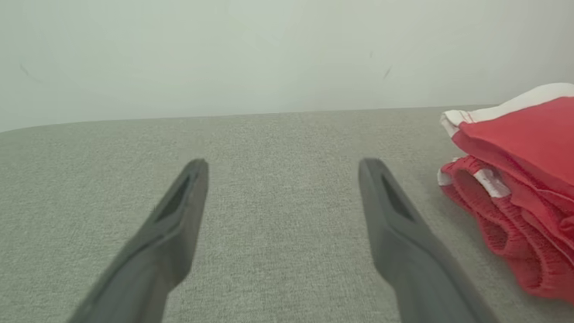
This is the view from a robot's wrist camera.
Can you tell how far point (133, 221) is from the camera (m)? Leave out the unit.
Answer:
0.286
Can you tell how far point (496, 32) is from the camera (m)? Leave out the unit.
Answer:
0.656
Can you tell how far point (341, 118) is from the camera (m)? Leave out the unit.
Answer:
0.457
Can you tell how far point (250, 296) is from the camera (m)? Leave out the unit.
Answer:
0.232
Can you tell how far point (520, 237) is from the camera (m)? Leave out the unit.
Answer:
0.236
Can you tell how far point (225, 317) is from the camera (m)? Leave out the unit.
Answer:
0.221
